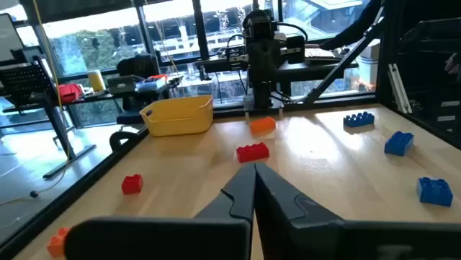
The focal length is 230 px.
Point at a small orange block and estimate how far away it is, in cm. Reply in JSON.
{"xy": [263, 125], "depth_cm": 63.2}
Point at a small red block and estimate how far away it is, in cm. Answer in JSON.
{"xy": [252, 152], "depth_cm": 49.5}
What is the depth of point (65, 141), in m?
2.817
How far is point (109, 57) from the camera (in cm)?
341.6
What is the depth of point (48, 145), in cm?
364.8
